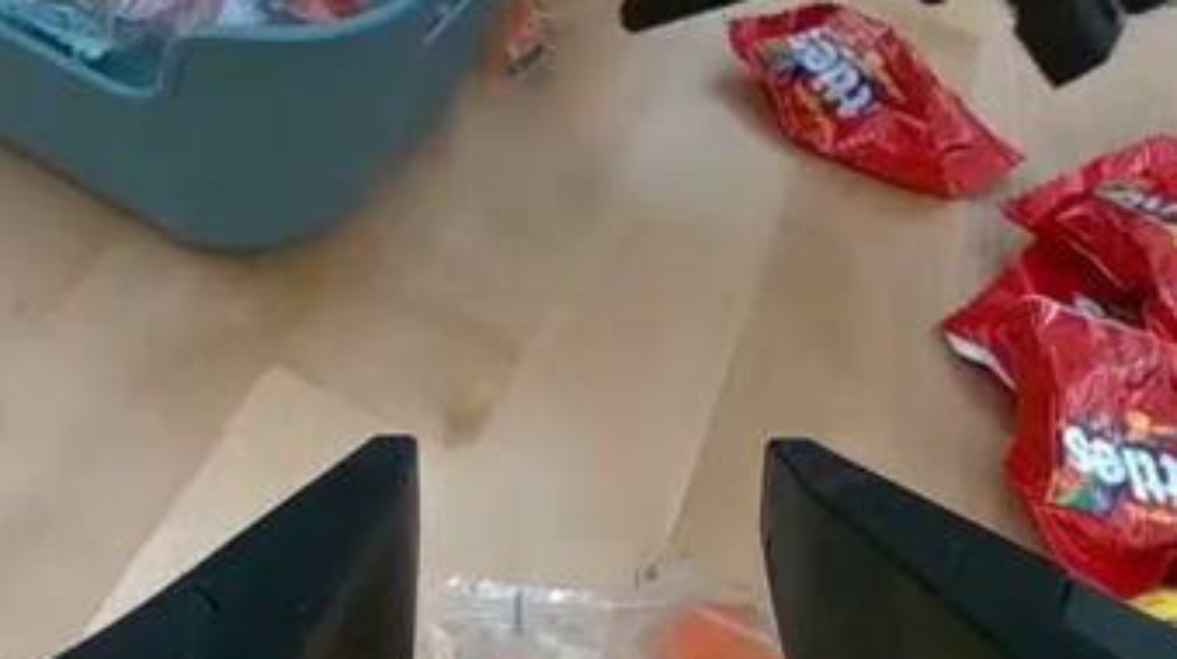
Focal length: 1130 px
the red packet seen at column 873, row 116 long side ... 3 in
